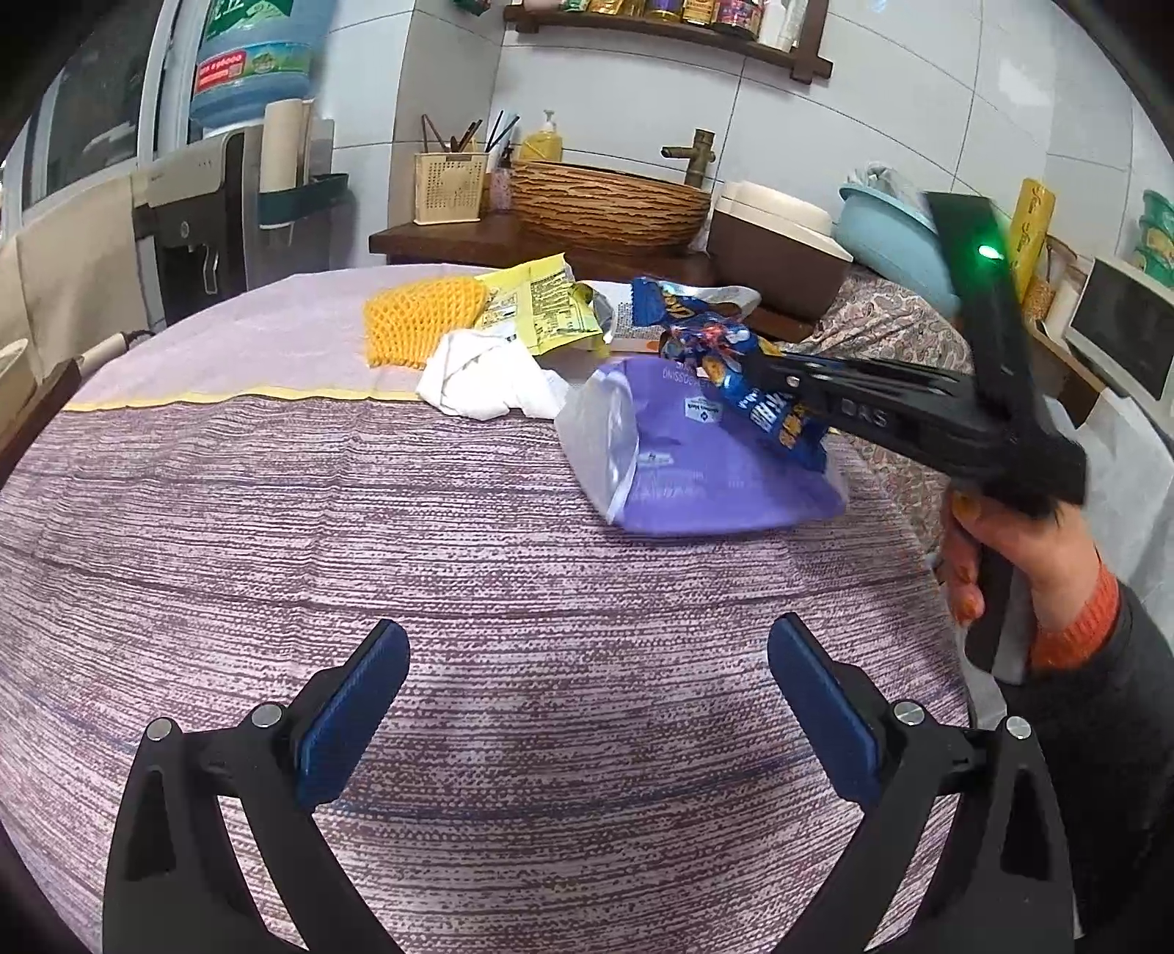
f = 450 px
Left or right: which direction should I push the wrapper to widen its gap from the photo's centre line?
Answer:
Right.
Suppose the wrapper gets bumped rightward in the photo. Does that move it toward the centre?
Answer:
No.
